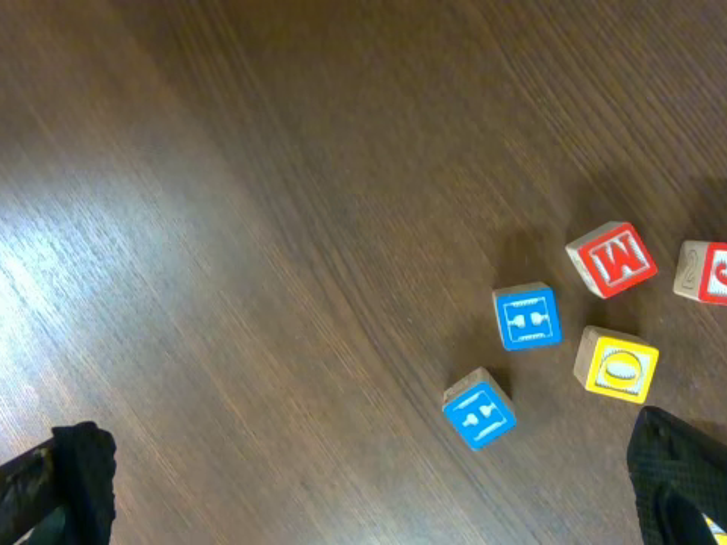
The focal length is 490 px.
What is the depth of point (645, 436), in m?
0.086
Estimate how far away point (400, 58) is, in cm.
29.4
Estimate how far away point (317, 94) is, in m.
0.307
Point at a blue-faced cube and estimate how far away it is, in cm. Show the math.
Position in the image: (529, 323)
Endpoints: (521, 285), (534, 347)
Size in the image = sqrt((534 - 521)^2 + (347 - 285)^2) = 63 px
Actual size: about 3.4 cm
Distance from the camera = focal length * actual size / size in the image = 490 * 3.4 / 63 = 26.4 cm
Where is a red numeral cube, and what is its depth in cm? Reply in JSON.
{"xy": [724, 271], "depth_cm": 24.0}
